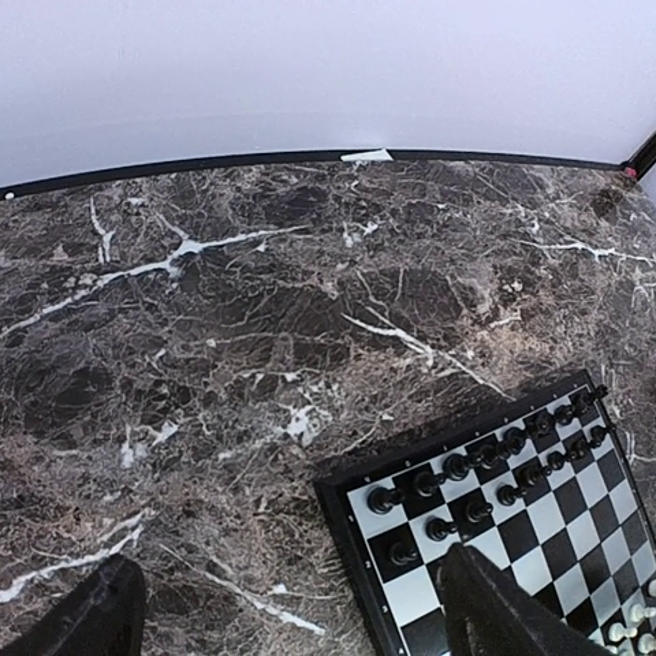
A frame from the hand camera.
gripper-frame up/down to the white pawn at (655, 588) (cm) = down 23.2
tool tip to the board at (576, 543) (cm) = 32.1
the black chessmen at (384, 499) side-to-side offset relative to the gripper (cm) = right 6.1
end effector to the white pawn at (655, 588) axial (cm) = 10.0
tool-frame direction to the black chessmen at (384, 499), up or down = down
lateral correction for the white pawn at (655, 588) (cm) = right 32.2
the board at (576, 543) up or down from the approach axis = down
